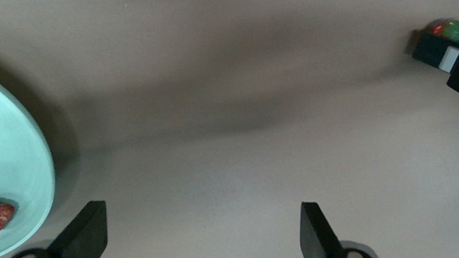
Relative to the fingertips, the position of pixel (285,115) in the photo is higher.
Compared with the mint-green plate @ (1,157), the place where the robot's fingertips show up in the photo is lower.
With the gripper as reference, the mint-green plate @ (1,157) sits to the left.
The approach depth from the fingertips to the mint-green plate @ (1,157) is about 82mm.
